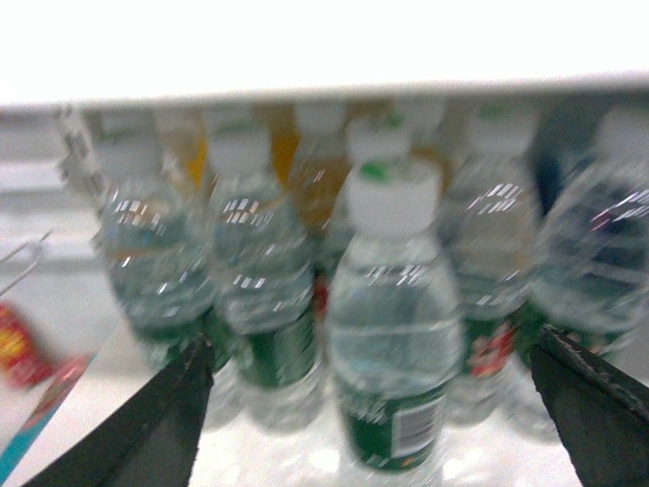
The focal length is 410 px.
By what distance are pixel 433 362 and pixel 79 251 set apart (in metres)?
0.514

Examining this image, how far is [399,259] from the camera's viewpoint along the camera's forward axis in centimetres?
15.2

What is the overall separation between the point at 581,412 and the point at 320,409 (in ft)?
0.876

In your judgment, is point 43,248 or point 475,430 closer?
point 475,430

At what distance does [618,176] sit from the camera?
0.651ft

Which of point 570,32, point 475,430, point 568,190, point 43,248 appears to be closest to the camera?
point 570,32

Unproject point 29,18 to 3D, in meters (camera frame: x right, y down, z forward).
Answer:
(-0.096, -0.075, 0.127)

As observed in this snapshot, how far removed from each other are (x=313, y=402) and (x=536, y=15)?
28.2 cm

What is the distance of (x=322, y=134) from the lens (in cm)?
26.1

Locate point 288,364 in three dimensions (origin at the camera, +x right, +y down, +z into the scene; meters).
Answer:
(-0.029, 0.074, 0.270)

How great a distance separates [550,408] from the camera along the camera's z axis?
9.6 centimetres

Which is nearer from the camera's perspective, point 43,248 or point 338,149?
point 338,149

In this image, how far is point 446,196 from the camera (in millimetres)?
225

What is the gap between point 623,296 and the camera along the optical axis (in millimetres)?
219

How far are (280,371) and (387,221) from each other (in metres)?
0.167

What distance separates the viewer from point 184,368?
0.280ft

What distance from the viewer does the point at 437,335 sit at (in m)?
0.159

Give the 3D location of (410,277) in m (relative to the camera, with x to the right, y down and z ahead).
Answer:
(0.029, 0.009, 0.154)

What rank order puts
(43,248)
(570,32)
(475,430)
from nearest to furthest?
1. (570,32)
2. (475,430)
3. (43,248)

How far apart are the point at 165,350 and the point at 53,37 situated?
7.40 inches

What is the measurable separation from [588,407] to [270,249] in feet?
0.579

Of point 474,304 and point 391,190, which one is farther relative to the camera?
point 474,304

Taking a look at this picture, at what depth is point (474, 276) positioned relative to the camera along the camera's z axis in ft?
0.762
